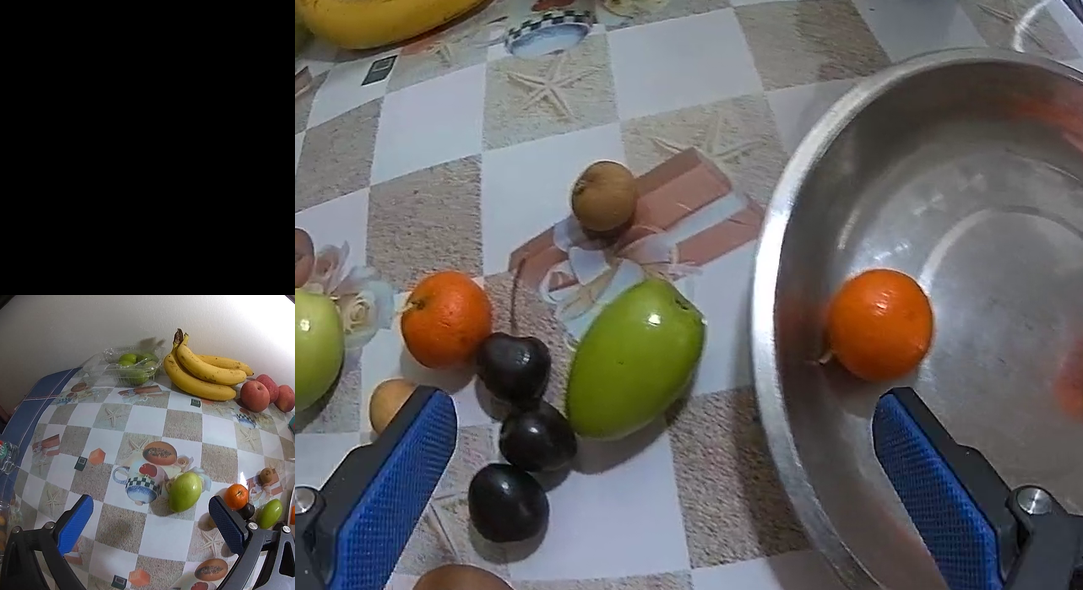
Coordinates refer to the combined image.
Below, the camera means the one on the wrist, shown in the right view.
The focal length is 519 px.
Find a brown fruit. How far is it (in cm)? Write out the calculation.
Location: (606, 196)
Opposite edges: (603, 161), (603, 233)
Size in the image = 233 - 161 = 72 px
Real size ≈ 2.7 cm
Distance = focal length * real size / size in the image = 519 * 2.7 / 72 = 19.5 cm
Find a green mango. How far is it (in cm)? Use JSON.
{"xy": [635, 356], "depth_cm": 15.5}
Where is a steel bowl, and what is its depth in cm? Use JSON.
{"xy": [1035, 139], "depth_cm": 19.0}
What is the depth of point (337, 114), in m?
0.268
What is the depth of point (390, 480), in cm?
7.7
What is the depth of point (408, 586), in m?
0.158
